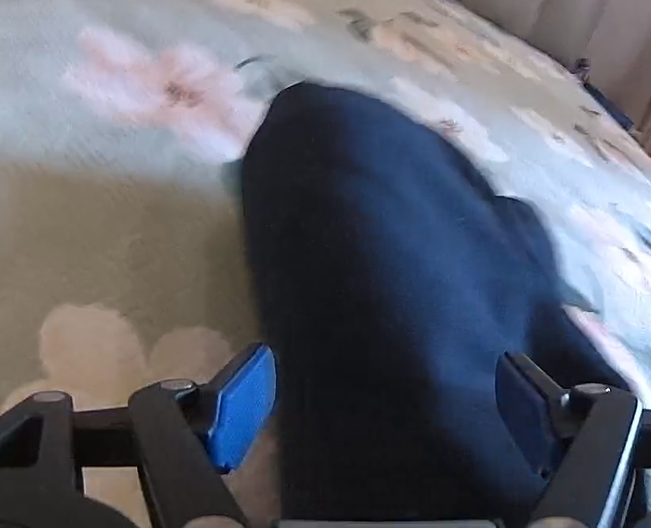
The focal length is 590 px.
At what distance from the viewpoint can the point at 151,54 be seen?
0.505m

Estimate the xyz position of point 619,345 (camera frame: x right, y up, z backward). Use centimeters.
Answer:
(28.5, -8.4, -52.5)

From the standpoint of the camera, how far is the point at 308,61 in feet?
2.272

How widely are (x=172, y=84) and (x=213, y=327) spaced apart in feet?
0.869

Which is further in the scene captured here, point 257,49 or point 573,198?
point 573,198

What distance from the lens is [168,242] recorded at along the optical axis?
0.341 metres

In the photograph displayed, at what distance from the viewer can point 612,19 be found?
6.849 ft

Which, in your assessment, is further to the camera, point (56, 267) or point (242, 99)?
point (242, 99)

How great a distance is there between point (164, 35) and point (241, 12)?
0.650ft

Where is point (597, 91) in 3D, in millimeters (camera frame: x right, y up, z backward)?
(1108, 704, -2158)

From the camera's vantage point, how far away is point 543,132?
1.033m

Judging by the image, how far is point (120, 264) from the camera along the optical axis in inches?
12.14

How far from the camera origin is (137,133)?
0.402 meters

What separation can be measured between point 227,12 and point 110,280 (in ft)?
1.685

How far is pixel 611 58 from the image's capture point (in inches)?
86.90

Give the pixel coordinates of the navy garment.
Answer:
(394, 257)

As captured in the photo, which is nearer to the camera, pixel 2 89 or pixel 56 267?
pixel 56 267

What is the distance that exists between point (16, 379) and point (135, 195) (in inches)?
6.27
